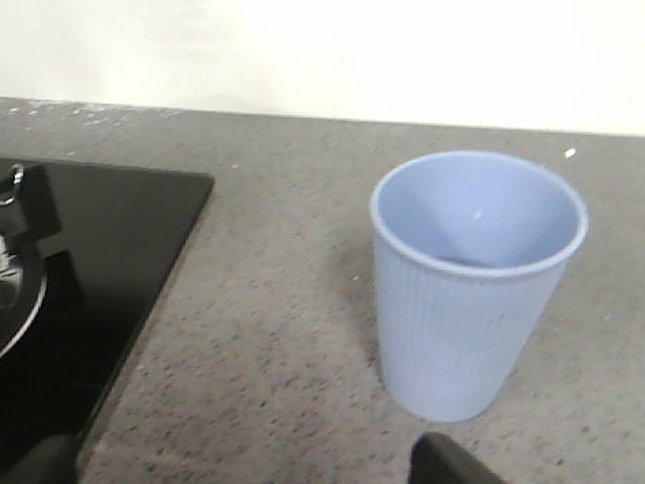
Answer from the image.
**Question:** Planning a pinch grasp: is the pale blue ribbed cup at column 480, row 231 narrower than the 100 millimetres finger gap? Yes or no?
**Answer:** Yes

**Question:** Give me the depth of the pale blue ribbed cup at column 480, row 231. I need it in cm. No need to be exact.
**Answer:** 30 centimetres

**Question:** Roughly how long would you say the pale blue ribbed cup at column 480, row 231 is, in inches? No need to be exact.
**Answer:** 5 inches

